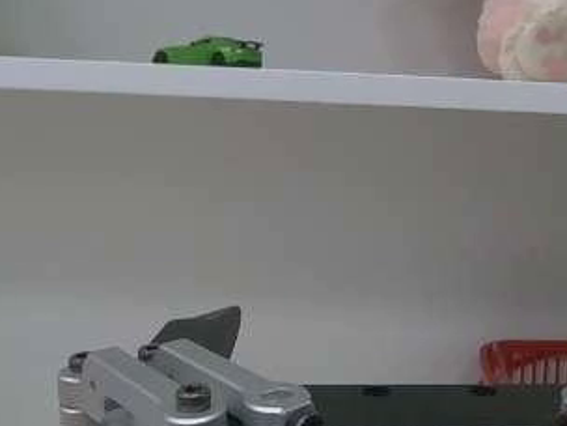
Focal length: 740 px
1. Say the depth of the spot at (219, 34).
That's 66.2 cm.
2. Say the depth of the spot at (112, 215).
That's 69.7 cm.
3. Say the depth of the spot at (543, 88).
That's 41.3 cm.
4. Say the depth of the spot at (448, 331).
That's 68.6 cm.
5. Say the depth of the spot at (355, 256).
That's 68.3 cm.
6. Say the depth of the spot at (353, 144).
That's 66.8 cm.
